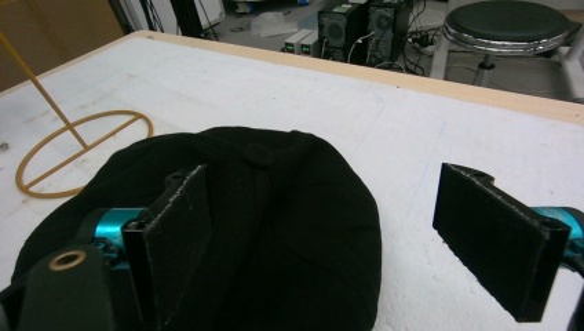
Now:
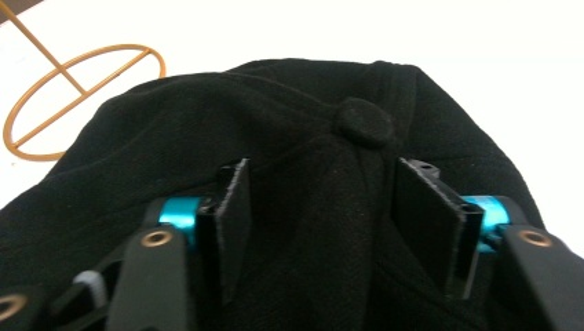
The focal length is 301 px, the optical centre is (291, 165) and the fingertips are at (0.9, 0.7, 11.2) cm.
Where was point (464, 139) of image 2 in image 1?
[337, 174]
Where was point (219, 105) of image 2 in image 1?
[182, 149]
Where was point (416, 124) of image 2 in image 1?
[305, 164]
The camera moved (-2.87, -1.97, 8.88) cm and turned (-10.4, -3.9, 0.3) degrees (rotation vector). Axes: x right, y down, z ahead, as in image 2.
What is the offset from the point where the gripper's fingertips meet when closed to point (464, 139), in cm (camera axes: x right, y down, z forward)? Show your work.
Same point in image 1: (337, 174)
Lens distortion: small
Without the rotation = (337, 174) rotated by (10.4, 3.9, -0.3) degrees = (359, 118)
Disparity in x = 359 - 464 = -105 px
Pixels from centre = 359 - 291 = 68 px
Depth = (focal length * move right - pixels from centre * move ahead) / disparity = (301 * (-2.87) - 68 * 8.88) / (-105) = (-863.87 - 603.84) / (-105) = -1467.71 / (-105) = 14.0 cm
Right of the camera = (x - centre x) * depth / focal length = (464 - 291) * 14.0 / 301 = 8.0 cm
Down from the camera = (y - centre y) * depth / focal length = (139 - 165) * 14.0 / 301 = -1.2 cm
Offset = (right, down, depth) - fingertips = (8.0, -1.2, 14.0) - (0.9, 0.7, 11.2) = (7.1, -1.9, 2.8) cm
Between the fingers? no
